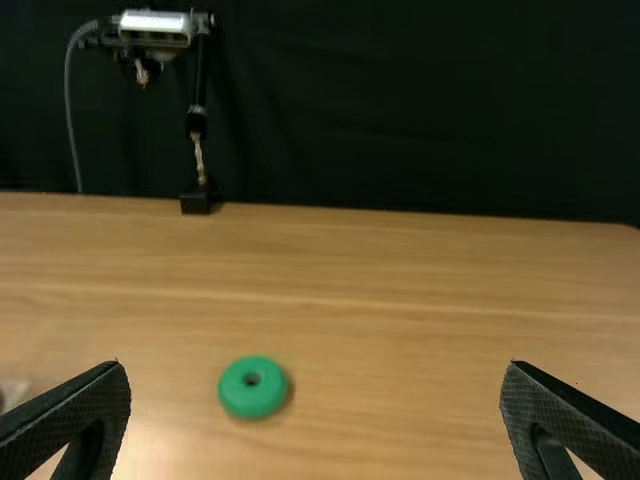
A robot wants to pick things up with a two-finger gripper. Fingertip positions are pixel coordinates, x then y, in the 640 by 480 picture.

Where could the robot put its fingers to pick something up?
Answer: [[206, 400], [298, 385]]

